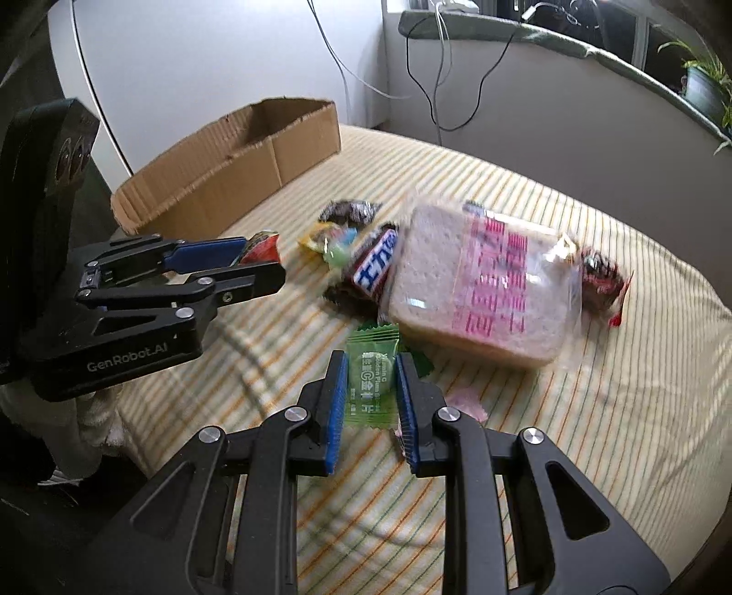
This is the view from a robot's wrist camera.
less depth (the green plum candy wrapper seen at (x=372, y=380) vs the bagged bread loaf seen at (x=476, y=284)):
The green plum candy wrapper
the striped cloth seen at (x=572, y=435) ↔ the bagged bread loaf seen at (x=476, y=284) distance:
110 millimetres
the striped cloth seen at (x=572, y=435) camera distance:
114 millimetres
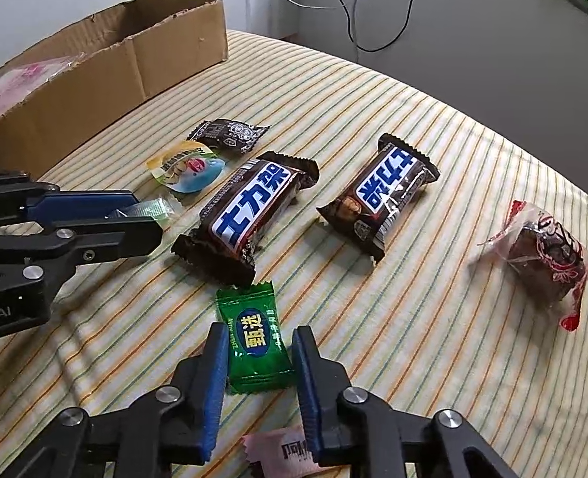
less depth (the green wrapped candy seen at (x=255, y=341) vs the pink wrapped candy seen at (x=286, y=458)):
The pink wrapped candy
the pink wrapped candy seen at (x=286, y=458) ↔ point (x=384, y=312) distance:
74 millimetres
point (x=384, y=312) camera distance:
135 millimetres
